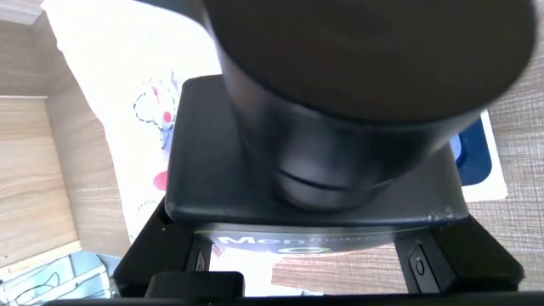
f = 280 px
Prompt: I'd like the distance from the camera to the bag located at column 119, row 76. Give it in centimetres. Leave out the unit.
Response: 31.6

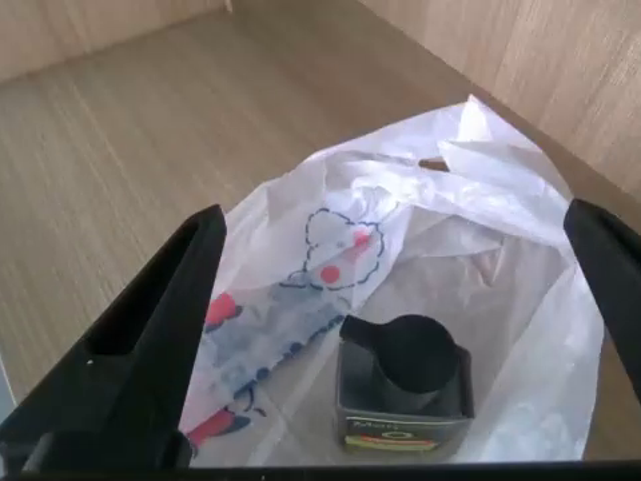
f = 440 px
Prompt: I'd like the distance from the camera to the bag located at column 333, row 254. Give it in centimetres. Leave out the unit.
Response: 32.9

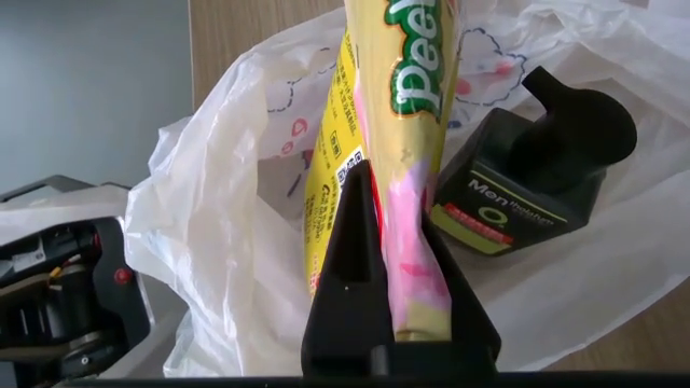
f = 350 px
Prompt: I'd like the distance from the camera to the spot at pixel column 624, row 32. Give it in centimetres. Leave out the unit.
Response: 21.1

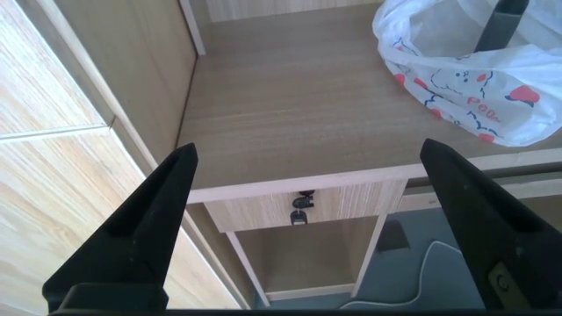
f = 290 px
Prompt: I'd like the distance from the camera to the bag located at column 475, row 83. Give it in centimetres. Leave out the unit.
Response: 34.6

